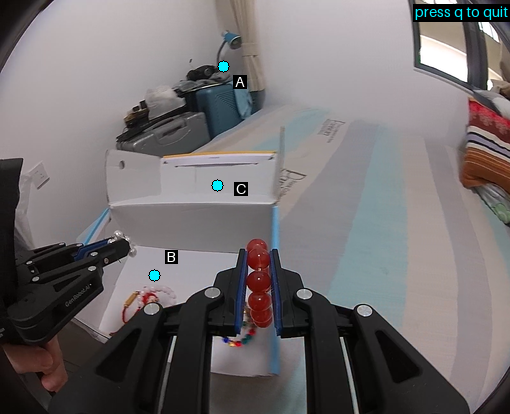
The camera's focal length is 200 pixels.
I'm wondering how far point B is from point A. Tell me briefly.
approx 1354 mm
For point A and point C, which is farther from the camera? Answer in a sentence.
Point A lies farther out.
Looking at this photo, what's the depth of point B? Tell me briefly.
Depth: 326 mm.
